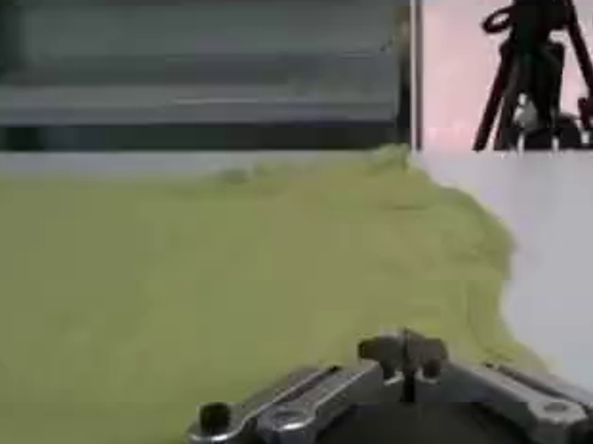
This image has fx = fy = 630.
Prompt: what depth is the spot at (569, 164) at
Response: 22.3 inches.

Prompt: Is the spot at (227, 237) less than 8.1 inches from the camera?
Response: No.

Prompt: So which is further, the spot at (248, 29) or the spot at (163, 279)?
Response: The spot at (248, 29).

